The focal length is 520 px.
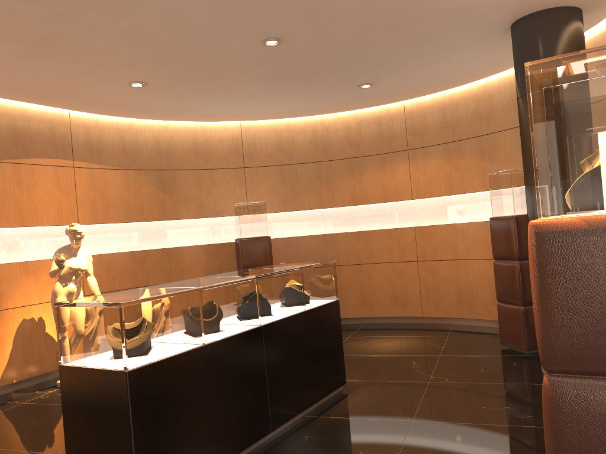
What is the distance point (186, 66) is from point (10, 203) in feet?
8.65

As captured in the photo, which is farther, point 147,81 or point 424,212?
point 424,212

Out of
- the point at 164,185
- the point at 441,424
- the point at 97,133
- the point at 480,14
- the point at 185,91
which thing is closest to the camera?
the point at 441,424

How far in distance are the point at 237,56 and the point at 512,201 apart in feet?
10.7

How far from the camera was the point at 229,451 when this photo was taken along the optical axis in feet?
11.4

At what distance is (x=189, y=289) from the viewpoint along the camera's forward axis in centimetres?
329

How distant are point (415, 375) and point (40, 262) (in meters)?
4.51

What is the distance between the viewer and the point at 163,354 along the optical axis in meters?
3.07

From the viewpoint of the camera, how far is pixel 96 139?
706 centimetres

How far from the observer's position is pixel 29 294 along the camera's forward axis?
6125mm

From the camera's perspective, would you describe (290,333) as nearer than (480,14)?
Yes

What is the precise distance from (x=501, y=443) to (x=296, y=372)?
1588 mm

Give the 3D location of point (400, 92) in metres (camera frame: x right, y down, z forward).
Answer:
(1.35, -1.85, 7.21)

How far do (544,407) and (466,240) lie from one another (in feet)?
19.3

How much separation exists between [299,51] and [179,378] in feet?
11.3

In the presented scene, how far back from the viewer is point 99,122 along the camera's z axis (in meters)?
7.11

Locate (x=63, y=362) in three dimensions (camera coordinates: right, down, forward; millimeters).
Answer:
(-1424, 805, 3122)

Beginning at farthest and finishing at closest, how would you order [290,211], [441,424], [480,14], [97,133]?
[290,211] → [97,133] → [480,14] → [441,424]

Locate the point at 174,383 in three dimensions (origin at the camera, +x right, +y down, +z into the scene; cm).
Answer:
(-76, 93, 312)

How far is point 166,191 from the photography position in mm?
7734

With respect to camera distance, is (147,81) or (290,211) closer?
(147,81)

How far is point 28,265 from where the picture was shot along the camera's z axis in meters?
6.14

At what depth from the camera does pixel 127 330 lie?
113 inches
